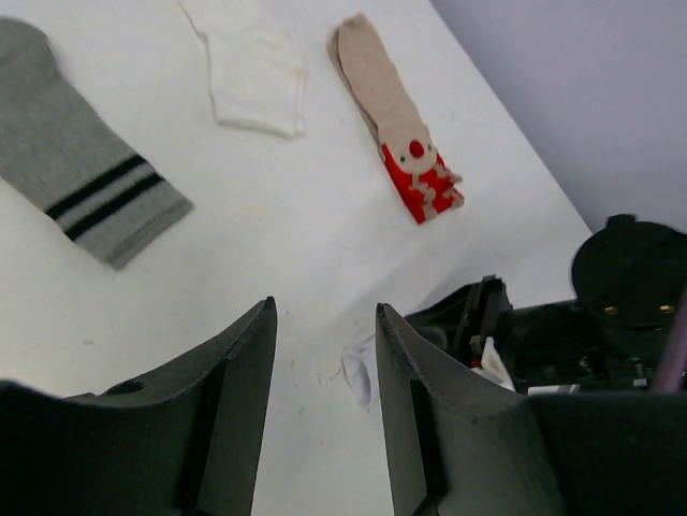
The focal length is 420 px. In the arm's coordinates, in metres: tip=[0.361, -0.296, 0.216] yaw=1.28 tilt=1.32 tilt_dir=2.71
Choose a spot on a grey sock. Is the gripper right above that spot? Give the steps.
Grey sock: at (62, 158)
Going straight down, the gripper lands at: (205, 374)
Gap right in the picture ≈ -0.123 m
Gap up in the picture ≈ 0.139 m
Picture right, in the arm's axes = (cos(yaw), sin(yaw)) = (cos(1.28), sin(1.28)) = (0.287, 0.958)
Picture up, in the arm's axes = (-sin(yaw), cos(yaw)) = (-0.958, 0.287)
Move = gap right × picture right + gap up × picture up = -0.123 × (0.287, 0.958) + 0.139 × (-0.958, 0.287) = (-0.168, -0.078) m
Target = tip + move = (0.361, -0.296) + (-0.168, -0.078) = (0.193, -0.374) m
Distance to move = √((-0.168)² + (-0.078)²) = 0.185 m
Lined up (within 0.02 m)? 0.185 ≥ 0.02, so no
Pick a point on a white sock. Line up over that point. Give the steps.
White sock: at (259, 72)
Going straight down, the gripper lands at: (205, 374)
Gap right in the picture ≈ 0.008 m
Gap up in the picture ≈ 0.284 m
Picture right, in the arm's axes = (cos(yaw), sin(yaw)) = (cos(1.28), sin(1.28)) = (0.287, 0.958)
Picture up, in the arm's axes = (-sin(yaw), cos(yaw)) = (-0.958, 0.287)
Move = gap right × picture right + gap up × picture up = 0.008 × (0.287, 0.958) + 0.284 × (-0.958, 0.287) = (-0.270, 0.089) m
Target = tip + move = (0.361, -0.296) + (-0.270, 0.089) = (0.091, -0.207) m
Distance to move = √((-0.270)² + 0.089²) = 0.284 m
Already lined up (within 0.02 m)? 0.284 ≥ 0.02, so no
